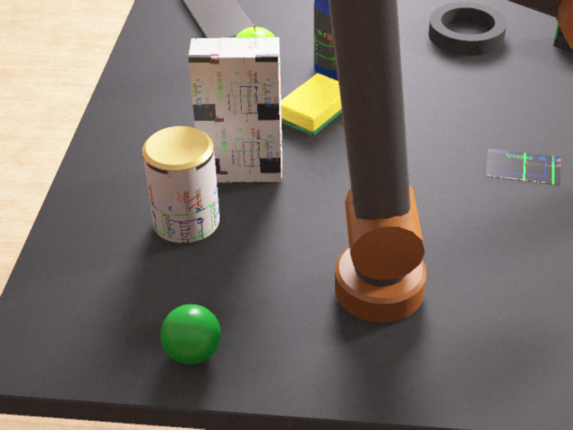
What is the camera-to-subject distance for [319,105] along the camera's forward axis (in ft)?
3.840

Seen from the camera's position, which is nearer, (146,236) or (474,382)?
(474,382)

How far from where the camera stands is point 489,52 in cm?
130.5

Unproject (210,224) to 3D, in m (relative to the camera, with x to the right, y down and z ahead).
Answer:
(-0.083, 0.010, 1.022)

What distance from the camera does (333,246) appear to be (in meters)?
1.018

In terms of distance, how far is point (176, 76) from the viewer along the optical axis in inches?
50.17

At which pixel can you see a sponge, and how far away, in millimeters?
(312, 105), 1171 millimeters

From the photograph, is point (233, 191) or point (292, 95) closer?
point (233, 191)

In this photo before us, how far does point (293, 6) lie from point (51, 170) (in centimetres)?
104.0

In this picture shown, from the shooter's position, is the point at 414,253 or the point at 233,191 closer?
the point at 414,253

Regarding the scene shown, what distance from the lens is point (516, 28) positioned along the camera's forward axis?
1.355m

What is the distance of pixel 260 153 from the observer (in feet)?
3.523

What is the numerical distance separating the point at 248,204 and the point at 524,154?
0.342 metres

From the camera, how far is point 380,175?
83.0 centimetres

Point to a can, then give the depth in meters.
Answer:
(182, 184), 0.965 meters

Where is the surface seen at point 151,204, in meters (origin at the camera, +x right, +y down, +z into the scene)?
(-0.145, -0.011, 1.008)

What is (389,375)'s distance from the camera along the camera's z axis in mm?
885

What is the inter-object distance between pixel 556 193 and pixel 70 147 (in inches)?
23.11

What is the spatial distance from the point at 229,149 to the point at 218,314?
21.5 cm
